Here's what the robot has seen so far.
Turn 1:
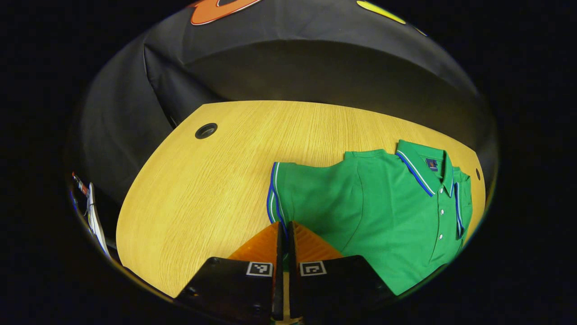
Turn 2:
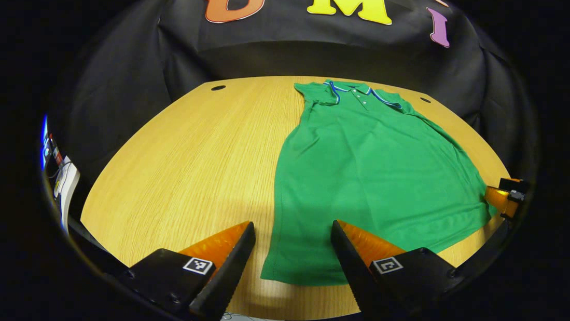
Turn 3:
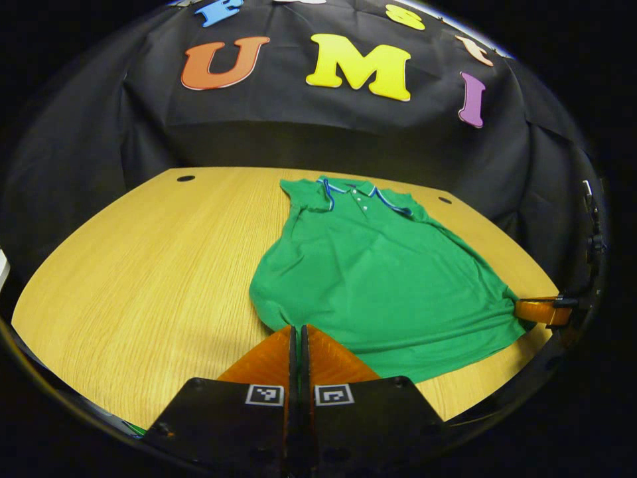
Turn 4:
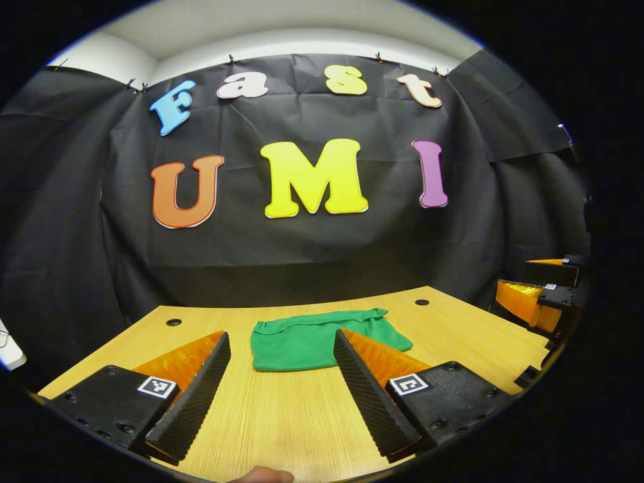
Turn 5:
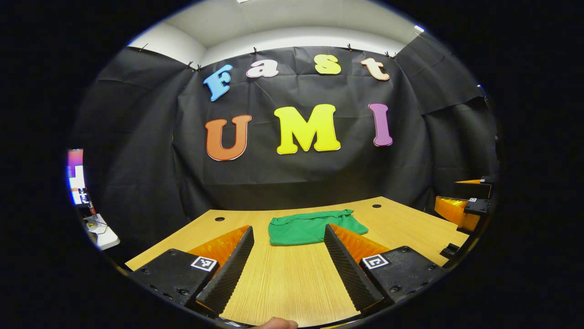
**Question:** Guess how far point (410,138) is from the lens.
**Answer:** around 66.2 cm

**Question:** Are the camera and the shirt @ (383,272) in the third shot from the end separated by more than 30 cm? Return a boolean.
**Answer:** false

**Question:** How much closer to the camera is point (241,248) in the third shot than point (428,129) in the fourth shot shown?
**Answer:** 40.1 cm

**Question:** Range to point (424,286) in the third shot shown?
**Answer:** around 24.2 cm

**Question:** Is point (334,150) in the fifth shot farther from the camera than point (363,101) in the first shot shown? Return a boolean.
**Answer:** true

